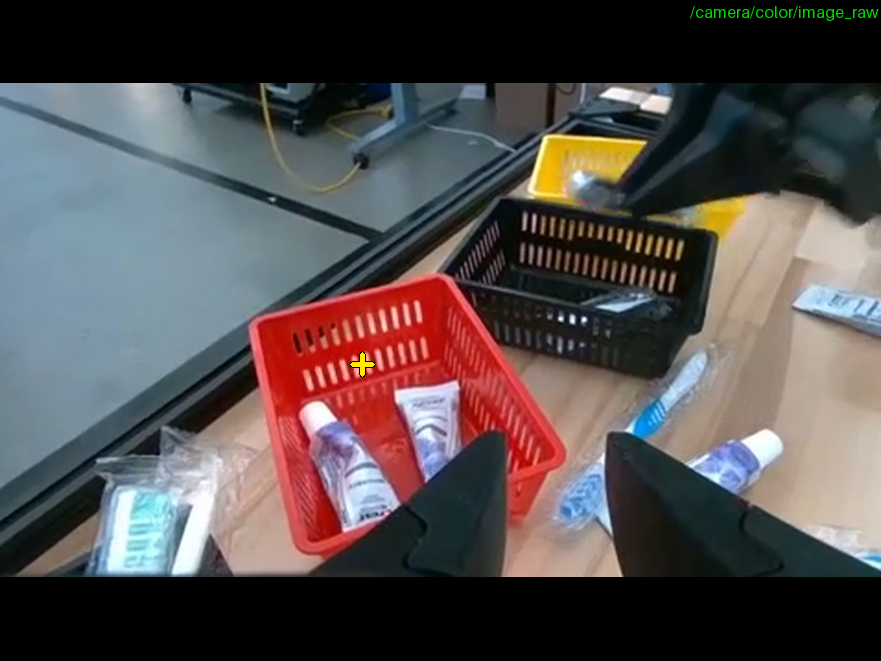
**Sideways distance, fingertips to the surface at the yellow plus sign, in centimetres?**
Left 9 centimetres

